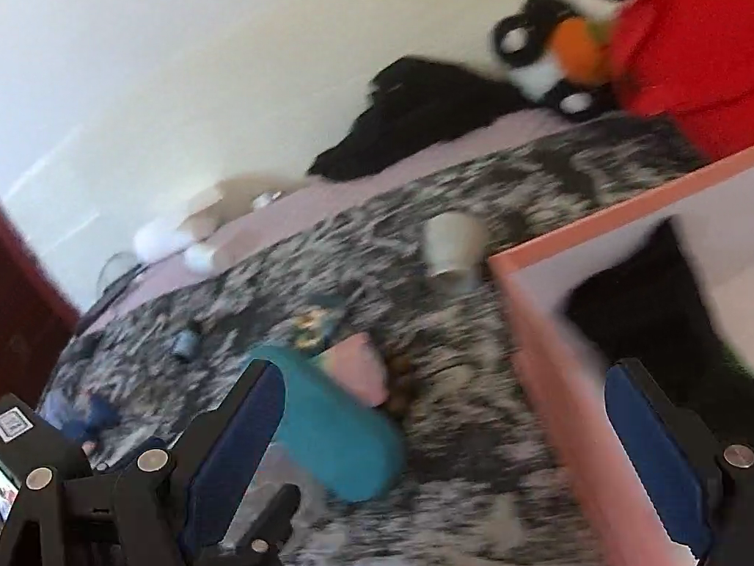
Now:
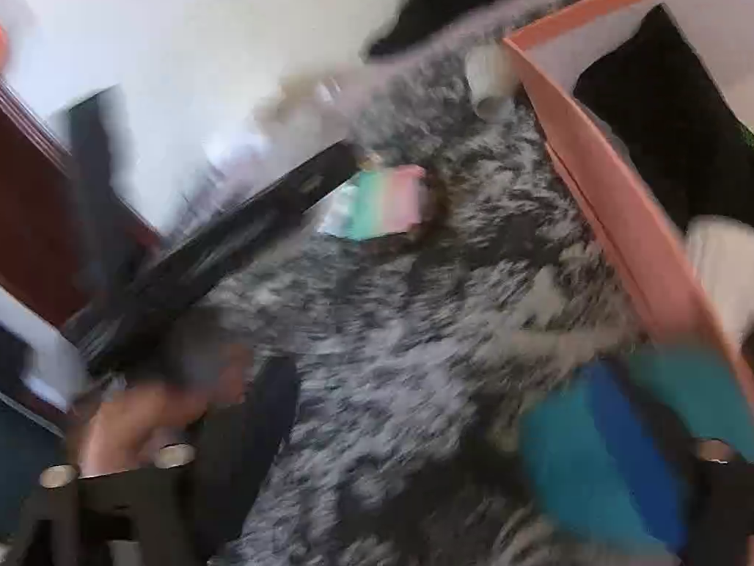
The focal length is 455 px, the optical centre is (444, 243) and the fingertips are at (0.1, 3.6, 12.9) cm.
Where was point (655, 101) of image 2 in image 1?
[644, 326]
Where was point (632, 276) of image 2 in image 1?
[604, 518]
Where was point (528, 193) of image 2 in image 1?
[488, 400]
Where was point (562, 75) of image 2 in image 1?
[551, 296]
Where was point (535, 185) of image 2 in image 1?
[497, 390]
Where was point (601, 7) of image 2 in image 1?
[602, 224]
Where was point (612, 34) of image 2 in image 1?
[609, 250]
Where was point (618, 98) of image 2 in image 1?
[605, 323]
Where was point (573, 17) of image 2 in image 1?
[572, 235]
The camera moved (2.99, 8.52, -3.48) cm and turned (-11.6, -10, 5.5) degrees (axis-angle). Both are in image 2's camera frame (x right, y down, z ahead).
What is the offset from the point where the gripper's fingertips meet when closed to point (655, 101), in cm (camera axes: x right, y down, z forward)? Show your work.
Same point in image 1: (644, 326)
Lens distortion: too large to triangulate
Depth by eye ≈ 28.7 cm
Right of the camera ≈ 15.0 cm
Down from the camera ≈ -10.0 cm
From the fingertips = (right, down, depth) - fingertips = (15.0, -10.0, 28.7) - (0.1, 3.6, 12.9) = (14.9, -13.6, 15.8) cm
Between the fingers? no
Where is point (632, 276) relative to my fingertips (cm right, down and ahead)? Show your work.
Same point in image 1: (604, 518)
Lens distortion: too large to triangulate
Depth by eye ≈ 24.8 cm
Right of the camera ≈ 11.0 cm
Down from the camera ≈ 1.9 cm
From the fingertips = (right, down, depth) - fingertips = (11.0, 1.9, 24.8) - (0.1, 3.6, 12.9) = (10.9, -1.7, 11.9) cm
Between the fingers? no
